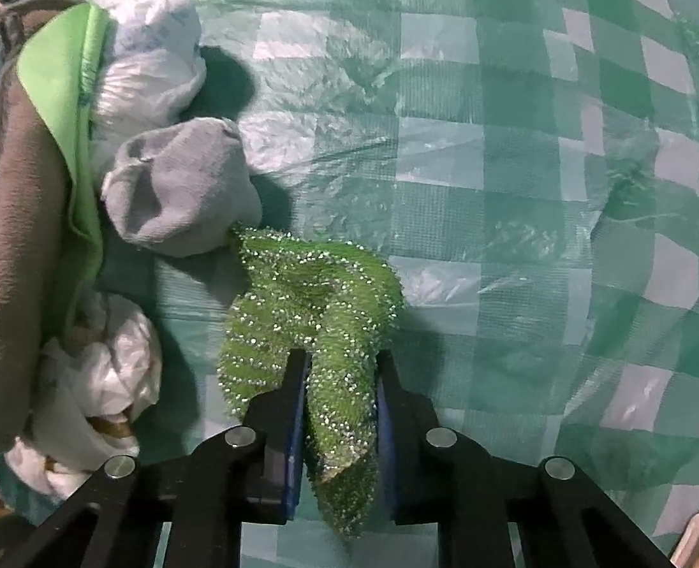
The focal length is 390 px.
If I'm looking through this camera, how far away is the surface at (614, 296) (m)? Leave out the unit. 0.136
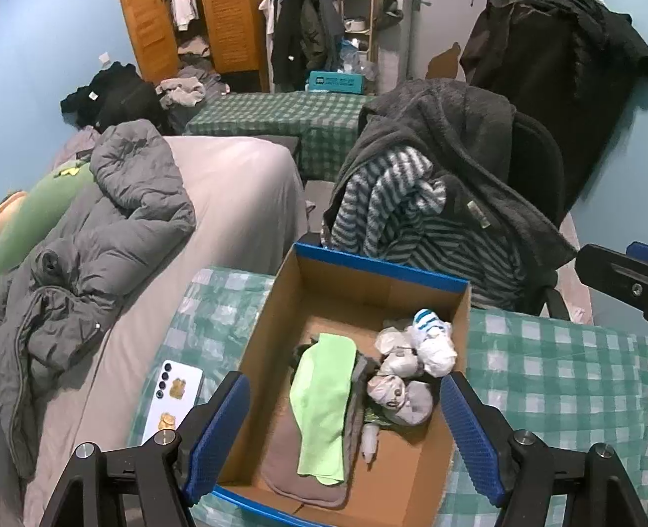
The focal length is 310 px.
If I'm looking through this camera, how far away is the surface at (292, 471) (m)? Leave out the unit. 0.292
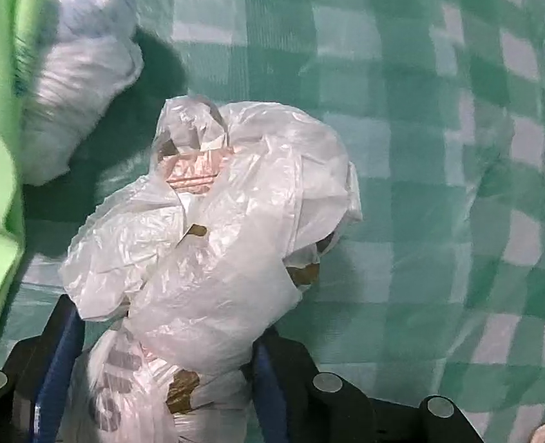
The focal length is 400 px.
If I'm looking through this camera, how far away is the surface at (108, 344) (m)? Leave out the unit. 0.093
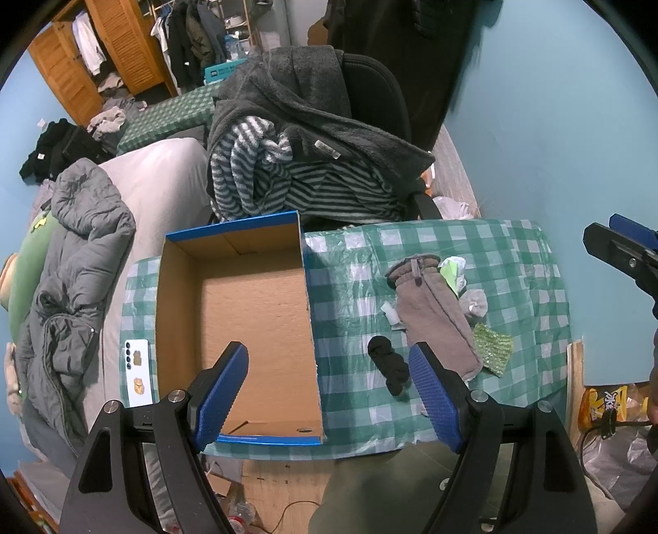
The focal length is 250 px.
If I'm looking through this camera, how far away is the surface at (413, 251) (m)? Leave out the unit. 0.432
